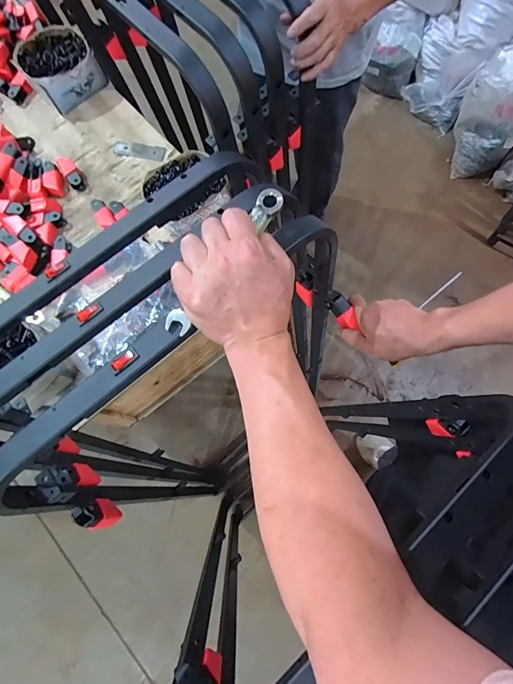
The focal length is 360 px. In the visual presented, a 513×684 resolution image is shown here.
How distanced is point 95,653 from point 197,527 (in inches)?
18.82

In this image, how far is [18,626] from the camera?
1.32m

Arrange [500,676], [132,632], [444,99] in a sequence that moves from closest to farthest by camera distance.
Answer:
[500,676], [132,632], [444,99]

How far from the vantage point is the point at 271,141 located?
0.65 m

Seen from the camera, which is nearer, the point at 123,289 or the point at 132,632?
the point at 123,289

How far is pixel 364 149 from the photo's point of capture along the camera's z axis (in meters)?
1.70

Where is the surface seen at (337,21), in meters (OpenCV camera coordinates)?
(0.118, -0.466, 0.510)

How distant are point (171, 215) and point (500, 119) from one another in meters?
1.75

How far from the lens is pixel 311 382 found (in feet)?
3.19

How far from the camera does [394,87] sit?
5.932 ft

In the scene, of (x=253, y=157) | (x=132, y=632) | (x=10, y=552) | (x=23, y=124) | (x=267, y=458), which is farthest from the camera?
(x=10, y=552)

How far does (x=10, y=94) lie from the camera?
87.3 cm

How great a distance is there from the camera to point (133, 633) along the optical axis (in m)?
1.22

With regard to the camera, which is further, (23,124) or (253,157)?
(23,124)

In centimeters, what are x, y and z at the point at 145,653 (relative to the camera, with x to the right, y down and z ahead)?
(-37.4, 104.6, 120.9)

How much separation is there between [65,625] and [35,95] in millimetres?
1751

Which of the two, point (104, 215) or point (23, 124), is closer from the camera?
point (104, 215)

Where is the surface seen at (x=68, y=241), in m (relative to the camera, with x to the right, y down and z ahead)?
(-0.396, -0.213, 0.750)

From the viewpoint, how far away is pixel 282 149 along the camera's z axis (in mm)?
689

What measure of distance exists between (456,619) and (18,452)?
528 mm

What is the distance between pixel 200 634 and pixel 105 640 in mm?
994

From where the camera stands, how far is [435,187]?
1.64m

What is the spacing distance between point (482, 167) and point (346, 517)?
188.7cm
